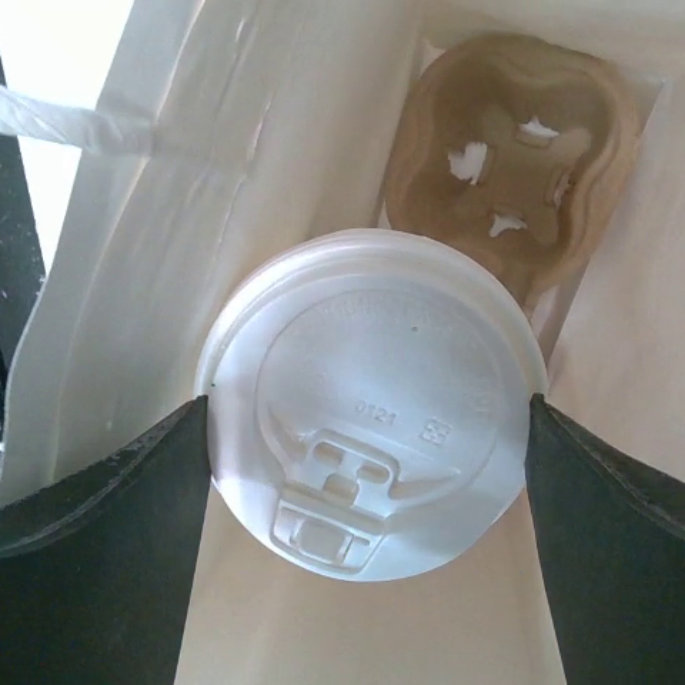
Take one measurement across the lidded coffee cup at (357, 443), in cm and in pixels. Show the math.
Real span: about 8.4 cm
Opposite edges: (329, 577), (402, 232)
Span in the image = sqrt((402 - 329)^2 + (577 - 232)^2) = 353 px
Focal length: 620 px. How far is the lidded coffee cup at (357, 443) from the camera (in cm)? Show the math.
Depth = focal length * real span / span in the image = 620 * 8.4 / 353 = 14.8 cm
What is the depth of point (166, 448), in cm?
11.0
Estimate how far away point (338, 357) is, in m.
0.14
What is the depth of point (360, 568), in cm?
15.0
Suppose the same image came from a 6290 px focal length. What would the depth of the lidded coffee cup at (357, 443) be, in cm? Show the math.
Depth = focal length * real span / span in the image = 6290 * 8.4 / 353 = 149.7 cm
